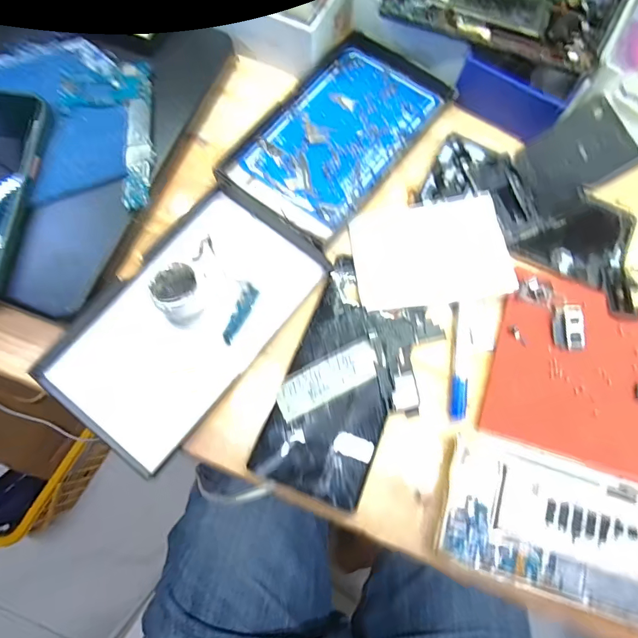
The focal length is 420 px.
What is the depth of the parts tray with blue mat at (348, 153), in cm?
31.8
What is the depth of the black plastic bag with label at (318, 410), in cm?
26.5
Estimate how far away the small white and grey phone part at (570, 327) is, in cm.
27.8
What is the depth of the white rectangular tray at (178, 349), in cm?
27.6
